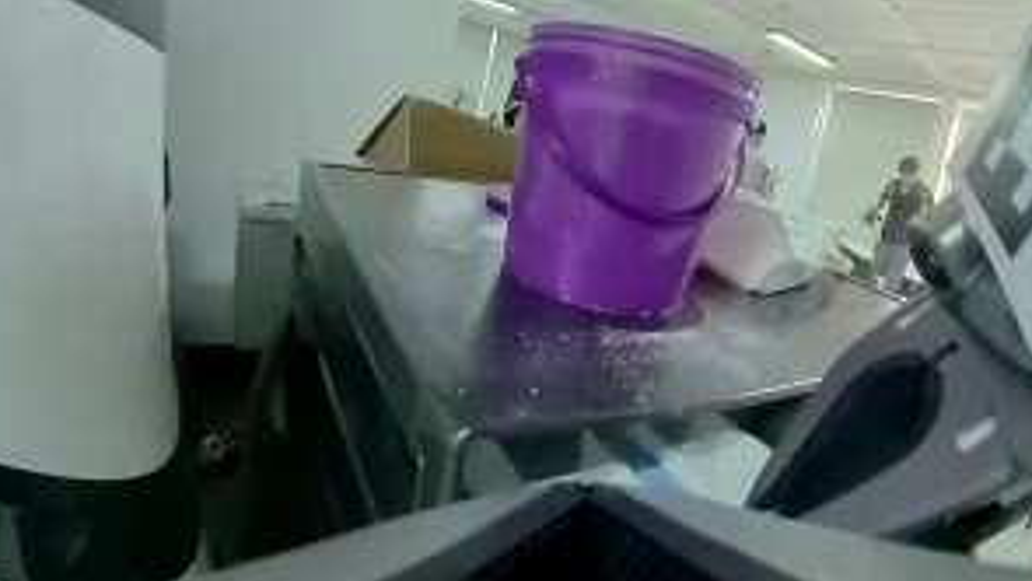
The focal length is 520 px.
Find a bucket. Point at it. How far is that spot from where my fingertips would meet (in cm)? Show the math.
Where the fingertips would meet: pixel (609, 468), depth ≈ 11.0 cm
Bucket: pixel (634, 124), depth ≈ 29.1 cm
Forward = object depth − fingertip depth = 29.1 − 11.0 = 18.1 cm
Right of the fingertips ≈ 2.6 cm
Down from the fingertips ≈ -11.1 cm
Distance = √(forward² + right² + down²) = √(18.1² + 2.6² + (-11.1)²) = 21.4 cm
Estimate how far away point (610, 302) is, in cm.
32.1
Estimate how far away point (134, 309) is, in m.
0.269
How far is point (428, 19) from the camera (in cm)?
154.2
